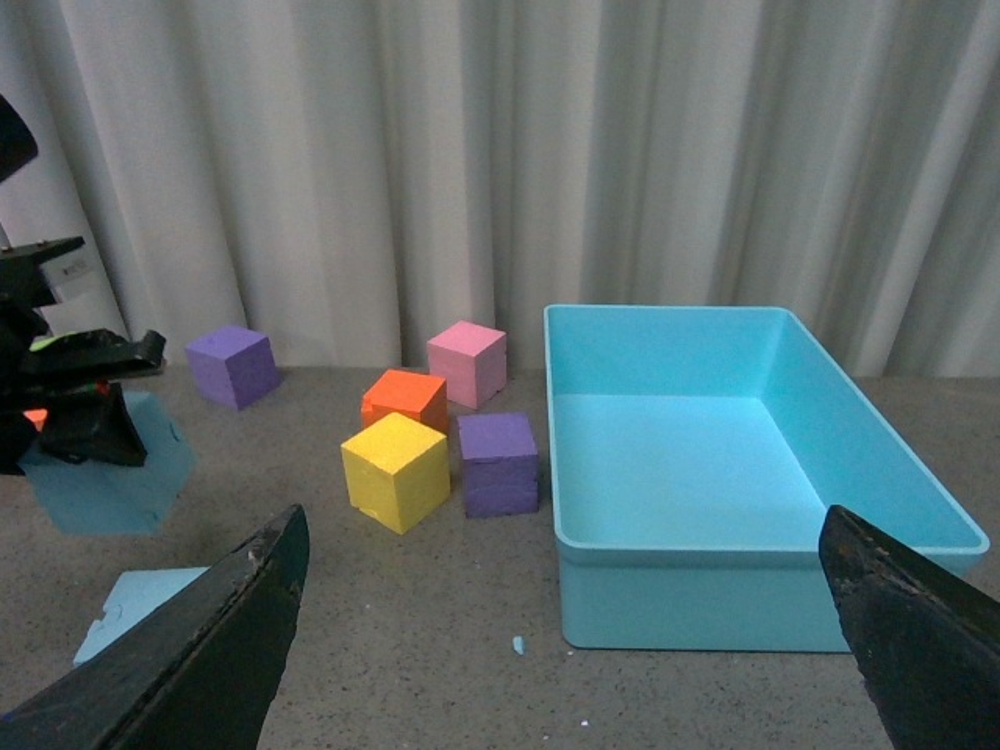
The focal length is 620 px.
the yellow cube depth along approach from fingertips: 0.300 metres
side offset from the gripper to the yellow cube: 0.089 metres to the left
